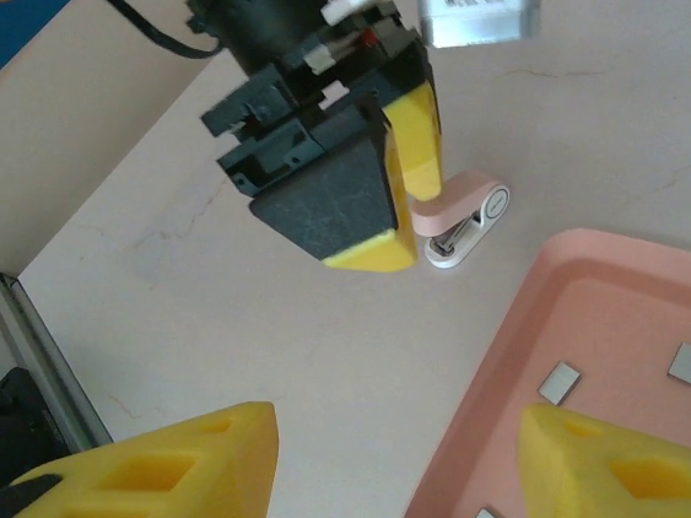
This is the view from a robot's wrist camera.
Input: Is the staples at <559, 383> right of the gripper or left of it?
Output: Right, that's it.
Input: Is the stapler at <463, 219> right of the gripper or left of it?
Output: Right, that's it.
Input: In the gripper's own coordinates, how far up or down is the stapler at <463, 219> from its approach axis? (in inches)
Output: It's 1.8 inches down in the gripper's frame.
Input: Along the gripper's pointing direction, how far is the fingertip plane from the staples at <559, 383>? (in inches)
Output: Roughly 4.8 inches ahead of the tips.
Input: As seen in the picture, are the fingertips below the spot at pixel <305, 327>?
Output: Yes.
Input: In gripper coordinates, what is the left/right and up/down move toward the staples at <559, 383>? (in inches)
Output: Move 3.3 inches right and 3.9 inches down.
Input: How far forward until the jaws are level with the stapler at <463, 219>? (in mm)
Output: It's 215 millimetres.
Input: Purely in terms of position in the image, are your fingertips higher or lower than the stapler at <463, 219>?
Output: The fingertips are lower in the image.
